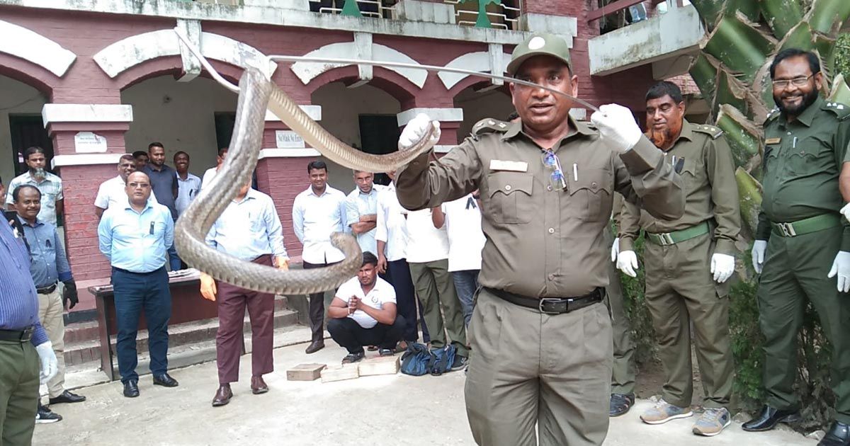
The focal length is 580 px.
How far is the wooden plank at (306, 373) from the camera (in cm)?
542.6
